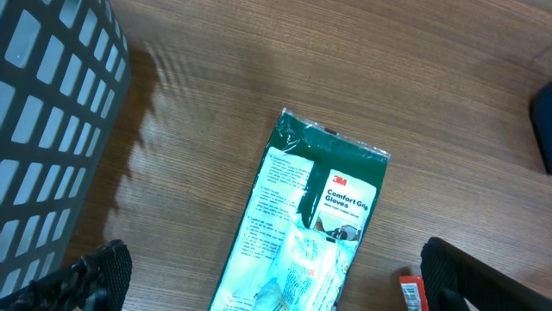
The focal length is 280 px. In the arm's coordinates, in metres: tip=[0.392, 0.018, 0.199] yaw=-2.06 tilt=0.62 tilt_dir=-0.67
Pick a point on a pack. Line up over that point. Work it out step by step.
Pack: pixel (319, 215)
Spot straight below the gripper: (251, 216)
Error right in the image ≈ 0.072 m
Error up in the image ≈ 0.001 m
Image right, in the arm's axes = (cos(yaw), sin(yaw)) = (cos(-2.06), sin(-2.06)) = (-0.470, -0.883)
Image up, in the arm's axes = (-sin(yaw), cos(yaw)) = (0.883, -0.470)
Move = error right * image right + error up * image up = 0.072 * (-0.470, -0.883) + 0.001 * (0.883, -0.470) = (-0.033, -0.064) m
Target = tip + move = (0.392, 0.018) + (-0.033, -0.064) = (0.359, -0.046) m
Length of the move = sqrt((-0.033)^2 + (-0.064)^2) = 0.072 m
Lined up before the move (within 0.02 m)? 0.072 >= 0.02, so no
